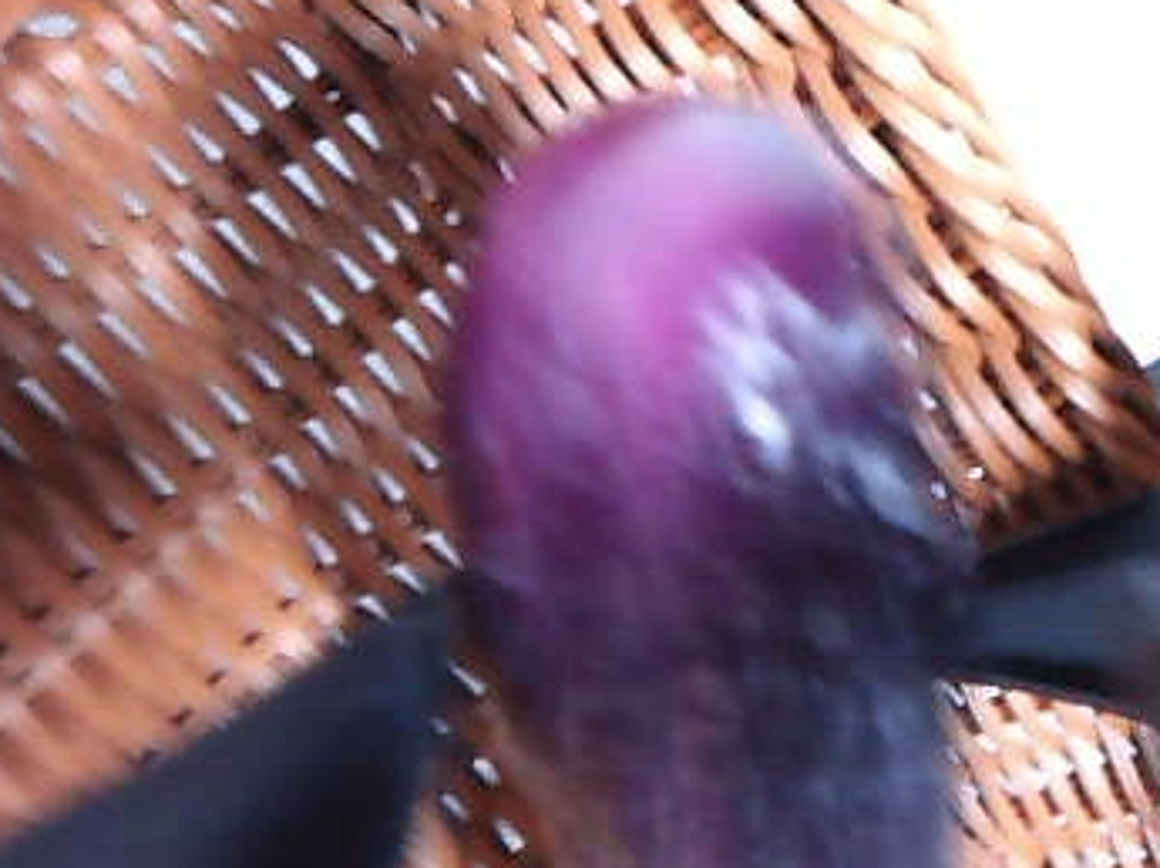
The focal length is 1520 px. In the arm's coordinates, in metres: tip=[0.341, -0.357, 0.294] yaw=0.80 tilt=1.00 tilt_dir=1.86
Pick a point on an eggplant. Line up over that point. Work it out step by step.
Eggplant: at (707, 748)
Spot straight below the gripper: (794, 616)
Error right in the image ≈ -0.007 m
Error up in the image ≈ -0.011 m
Image right, in the arm's axes = (cos(yaw), sin(yaw)) = (cos(0.80), sin(0.80)) = (0.697, 0.717)
Image up, in the arm's axes = (-sin(yaw), cos(yaw)) = (-0.717, 0.697)
Move = error right * image right + error up * image up = -0.007 * (0.697, 0.717) + (-0.011) * (-0.717, 0.697) = (0.003, -0.013) m
Goal = tip + move = (0.341, -0.357) + (0.003, -0.013) = (0.344, -0.370) m
Length of the move = sqrt(0.003^2 + (-0.013)^2) = 0.013 m
Lined up already (within 0.02 m)? 0.013 < 0.02, so yes
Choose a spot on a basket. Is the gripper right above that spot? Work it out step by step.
Basket: at (136, 311)
Spot straight below the gripper: (794, 616)
Error right in the image ≈ -0.036 m
Error up in the image ≈ 0.063 m
Image right, in the arm's axes = (cos(yaw), sin(yaw)) = (cos(0.80), sin(0.80)) = (0.697, 0.717)
Image up, in the arm's axes = (-sin(yaw), cos(yaw)) = (-0.717, 0.697)
Move = error right * image right + error up * image up = -0.036 * (0.697, 0.717) + 0.063 * (-0.717, 0.697) = (-0.070, 0.018) m
Goal = tip + move = (0.341, -0.357) + (-0.070, 0.018) = (0.271, -0.339) m
Length of the move = sqrt((-0.070)^2 + 0.018^2) = 0.072 m
Lined up (within 0.02 m)? 0.072 >= 0.02, so no
